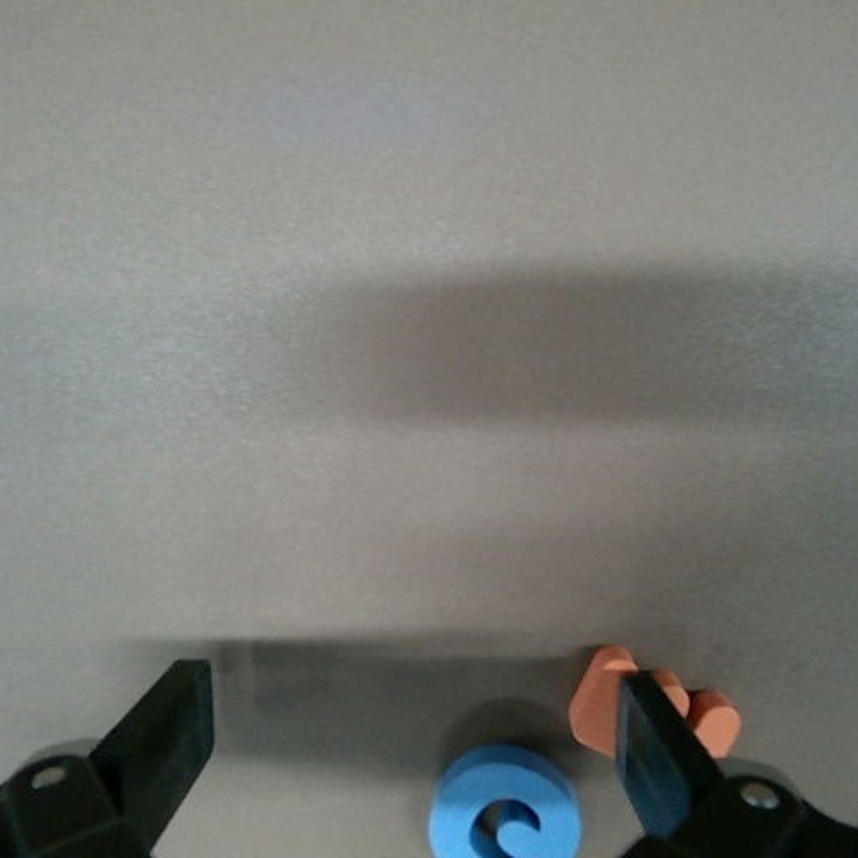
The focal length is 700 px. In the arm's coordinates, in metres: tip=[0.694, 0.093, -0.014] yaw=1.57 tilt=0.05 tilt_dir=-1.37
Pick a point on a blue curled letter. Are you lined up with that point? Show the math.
Blue curled letter: at (515, 778)
Spot straight below the gripper: (416, 698)
Offset right in the image: about 0.023 m
Offset up in the image: about -0.010 m
Image right, in the arm's axes = (cos(yaw), sin(yaw)) = (cos(1.57), sin(1.57)) = (0.001, 1.000)
Image up, in the arm's axes = (-sin(yaw), cos(yaw)) = (-1.000, 0.001)
Move = offset right * image right + offset up * image up = 0.023 * (0.001, 1.000) + (-0.010) * (-1.000, 0.001) = (0.010, 0.023) m
Target = tip + move = (0.694, 0.093) + (0.010, 0.023) = (0.704, 0.116) m
Length of the move = sqrt(0.010^2 + 0.023^2) = 0.025 m
Lined up (within 0.02 m)? 0.025 >= 0.02, so no
